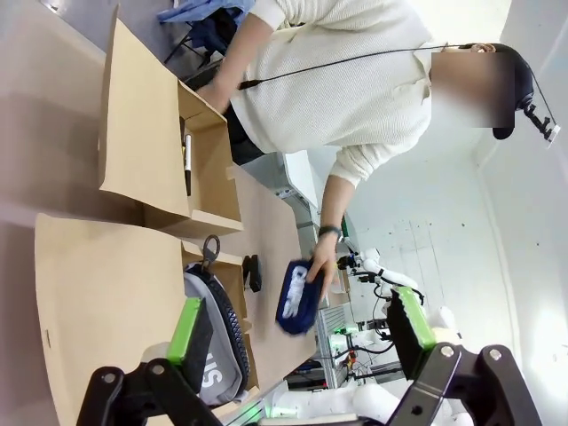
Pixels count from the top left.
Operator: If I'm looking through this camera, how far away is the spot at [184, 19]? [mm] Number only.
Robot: 1868
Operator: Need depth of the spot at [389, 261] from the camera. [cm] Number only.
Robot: 359.5
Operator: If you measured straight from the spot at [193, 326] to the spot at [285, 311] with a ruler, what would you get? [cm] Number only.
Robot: 68.8
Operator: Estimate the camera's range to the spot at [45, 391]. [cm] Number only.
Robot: 22.8
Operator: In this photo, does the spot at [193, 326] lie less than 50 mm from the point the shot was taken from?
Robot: No.
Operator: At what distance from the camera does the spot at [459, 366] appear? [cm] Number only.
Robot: 8.9
